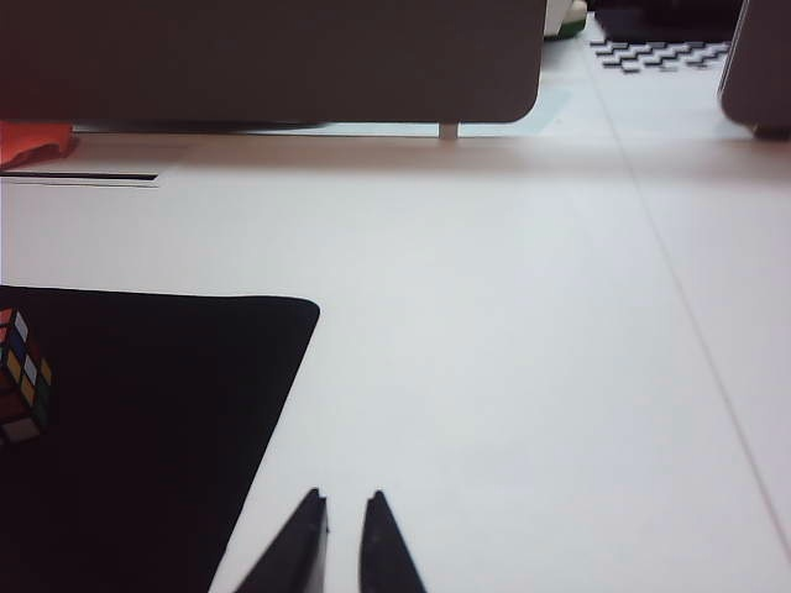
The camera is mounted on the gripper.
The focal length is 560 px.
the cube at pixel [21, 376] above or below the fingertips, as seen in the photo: above
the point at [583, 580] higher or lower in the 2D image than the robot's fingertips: lower
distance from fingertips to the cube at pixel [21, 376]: 306 mm
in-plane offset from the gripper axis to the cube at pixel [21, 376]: 211 mm to the left, then 125 mm down
